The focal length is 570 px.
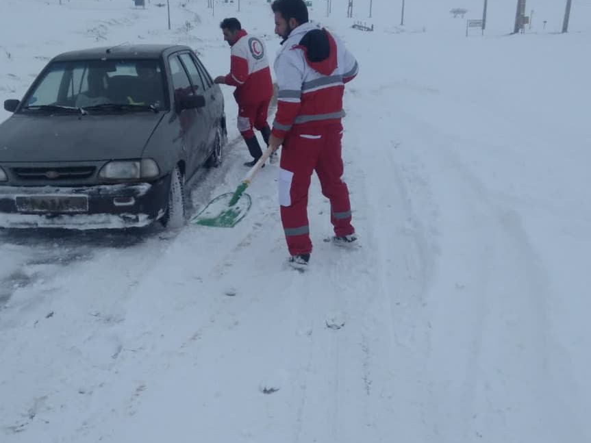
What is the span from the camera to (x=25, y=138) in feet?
15.7

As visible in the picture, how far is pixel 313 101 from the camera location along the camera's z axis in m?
4.27

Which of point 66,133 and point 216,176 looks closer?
point 66,133

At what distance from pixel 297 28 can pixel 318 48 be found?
337 mm

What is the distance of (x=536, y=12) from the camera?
8277 cm

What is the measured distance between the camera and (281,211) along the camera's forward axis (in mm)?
4412

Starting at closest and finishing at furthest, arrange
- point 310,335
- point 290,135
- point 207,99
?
point 310,335 < point 290,135 < point 207,99

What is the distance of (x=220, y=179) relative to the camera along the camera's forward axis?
6870mm

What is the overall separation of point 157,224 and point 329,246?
1637mm

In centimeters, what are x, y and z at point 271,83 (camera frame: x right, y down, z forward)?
(-29, -167, 695)

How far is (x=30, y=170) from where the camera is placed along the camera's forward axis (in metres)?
4.53

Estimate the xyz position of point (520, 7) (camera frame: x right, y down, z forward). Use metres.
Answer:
(12.84, -12.25, 34.18)

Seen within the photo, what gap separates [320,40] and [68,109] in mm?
2700

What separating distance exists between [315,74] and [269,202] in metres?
1.99

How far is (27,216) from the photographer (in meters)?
4.48

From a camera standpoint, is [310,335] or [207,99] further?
[207,99]

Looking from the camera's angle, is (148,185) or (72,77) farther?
(72,77)

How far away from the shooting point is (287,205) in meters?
4.40

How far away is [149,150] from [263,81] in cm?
259

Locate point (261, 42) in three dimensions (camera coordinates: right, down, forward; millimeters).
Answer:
(-407, -2127, 6813)

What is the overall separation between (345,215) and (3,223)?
9.22ft

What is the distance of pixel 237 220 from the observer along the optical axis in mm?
5286

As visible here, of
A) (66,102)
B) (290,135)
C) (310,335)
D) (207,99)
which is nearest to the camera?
(310,335)
